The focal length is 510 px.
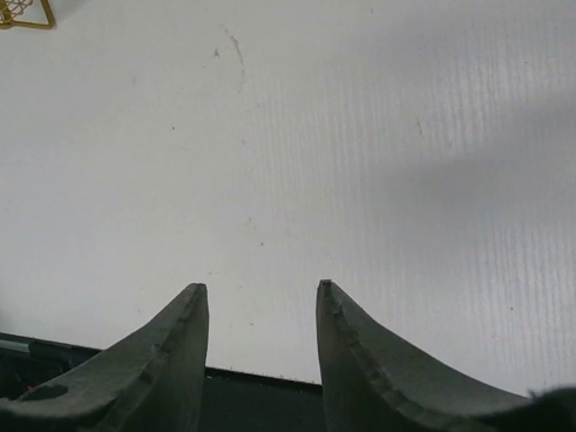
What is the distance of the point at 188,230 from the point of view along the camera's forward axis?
14.96 inches

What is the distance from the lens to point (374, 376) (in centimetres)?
7.8

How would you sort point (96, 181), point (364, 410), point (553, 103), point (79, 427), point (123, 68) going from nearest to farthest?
point (79, 427), point (364, 410), point (553, 103), point (123, 68), point (96, 181)

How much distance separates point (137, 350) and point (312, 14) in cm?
25.4

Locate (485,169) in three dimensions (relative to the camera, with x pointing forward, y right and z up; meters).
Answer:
(0.272, 0.103, 0.025)

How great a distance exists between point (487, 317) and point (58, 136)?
363 millimetres

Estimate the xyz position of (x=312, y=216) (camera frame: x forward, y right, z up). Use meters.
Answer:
(0.328, 0.014, 0.000)

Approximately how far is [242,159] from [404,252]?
124 millimetres

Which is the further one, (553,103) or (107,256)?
(107,256)

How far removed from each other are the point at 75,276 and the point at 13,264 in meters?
0.097

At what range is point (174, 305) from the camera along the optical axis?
118mm

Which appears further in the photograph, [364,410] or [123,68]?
[123,68]

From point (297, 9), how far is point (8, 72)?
29.1cm

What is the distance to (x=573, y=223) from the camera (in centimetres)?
25.8

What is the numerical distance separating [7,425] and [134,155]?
371mm

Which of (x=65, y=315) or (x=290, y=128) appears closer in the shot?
(x=290, y=128)

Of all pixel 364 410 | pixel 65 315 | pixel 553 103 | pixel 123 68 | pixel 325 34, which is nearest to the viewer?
pixel 364 410

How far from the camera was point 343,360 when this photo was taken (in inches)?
3.71

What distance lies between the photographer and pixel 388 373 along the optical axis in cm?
7.9

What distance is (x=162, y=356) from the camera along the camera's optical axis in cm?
8.7

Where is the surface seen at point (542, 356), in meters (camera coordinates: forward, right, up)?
(0.279, 0.138, -0.076)

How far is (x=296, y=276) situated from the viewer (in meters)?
0.344

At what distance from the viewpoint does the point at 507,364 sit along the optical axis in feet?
0.949
